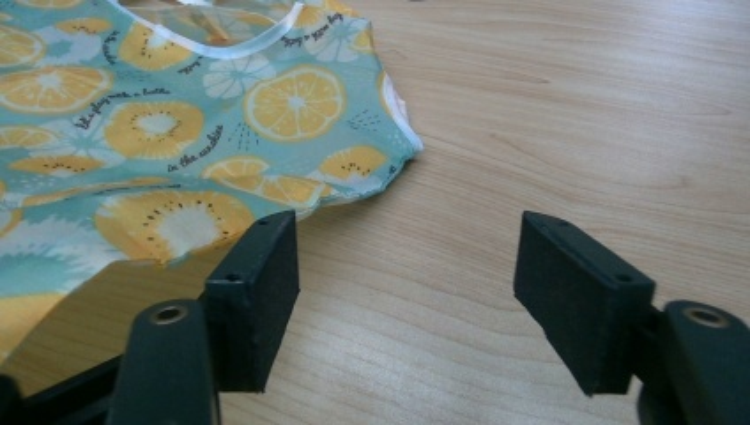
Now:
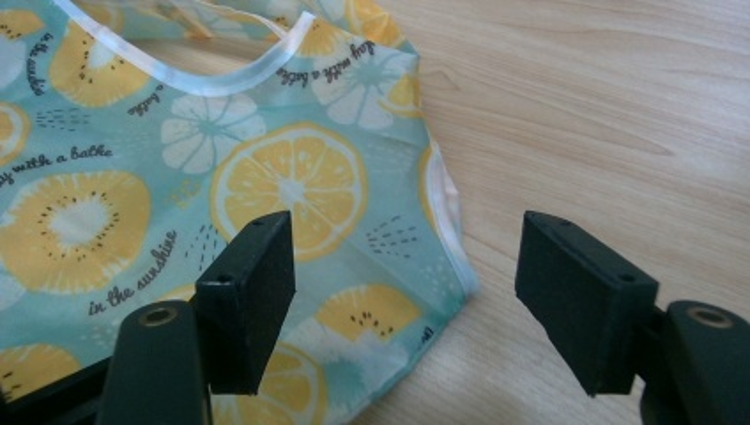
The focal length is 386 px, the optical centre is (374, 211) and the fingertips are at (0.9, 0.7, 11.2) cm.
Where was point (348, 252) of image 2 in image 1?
[337, 131]
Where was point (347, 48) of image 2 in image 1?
[326, 18]
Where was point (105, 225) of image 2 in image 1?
[172, 126]
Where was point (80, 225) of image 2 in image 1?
[157, 125]
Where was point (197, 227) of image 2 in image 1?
[235, 124]
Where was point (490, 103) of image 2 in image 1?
[428, 64]
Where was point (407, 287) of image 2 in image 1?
[377, 145]
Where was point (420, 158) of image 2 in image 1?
[378, 77]
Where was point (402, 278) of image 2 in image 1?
[373, 141]
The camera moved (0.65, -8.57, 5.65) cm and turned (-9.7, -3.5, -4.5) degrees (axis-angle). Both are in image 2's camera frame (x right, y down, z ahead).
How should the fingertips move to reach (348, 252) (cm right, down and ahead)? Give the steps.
Match in image 1: (337, 131)
Lens distortion: small
Corrected for the turn = (337, 131) rotated by (9.7, 3.5, 4.5) degrees = (369, 58)
Parallax in y = 58 - 252 = -194 px
Pixels from centre = 58 - 211 = -153 px
Depth = (focal length · move down - pixels from centre · move ahead) / parallax = (386 · (-8.57) - (-153) · 5.65) / (-194) = (-3308.02 - (-864.45)) / (-194) = -2443.57 / (-194) = 12.6 cm
Right of the camera = (x - centre x) · depth / focal length = (348 - 374) · 12.6 / 386 = -0.8 cm
Down from the camera = (y - centre y) · depth / focal length = (252 - 211) · 12.6 / 386 = 1.3 cm
From the fingertips = (right, down, depth) - fingertips = (-0.8, 1.3, 12.6) - (0.9, 0.7, 11.2) = (-1.7, 0.6, 1.4) cm
Between the fingers? maybe
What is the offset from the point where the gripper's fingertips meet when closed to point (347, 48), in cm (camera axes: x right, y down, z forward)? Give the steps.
Match in image 1: (326, 18)
Lens distortion: small
Corrected for the turn = (326, 18) rotated by (9.7, 3.5, 4.5) degrees = (365, -74)
Parallax in y = -74 - 48 = -122 px
Pixels from centre = -74 - 211 = -285 px
Depth = (focal length · move down - pixels from centre · move ahead) / parallax = (386 · (-8.57) - (-285) · 5.65) / (-122) = (-3308.02 - (-1610.25)) / (-122) = -1697.77 / (-122) = 13.9 cm
Right of the camera = (x - centre x) · depth / focal length = (347 - 374) · 13.9 / 386 = -1.0 cm
Down from the camera = (y - centre y) · depth / focal length = (48 - 211) · 13.9 / 386 = -5.9 cm
From the fingertips = (right, down, depth) - fingertips = (-1.0, -5.9, 13.9) - (0.9, 0.7, 11.2) = (-1.9, -6.6, 2.7) cm
Between the fingers? no
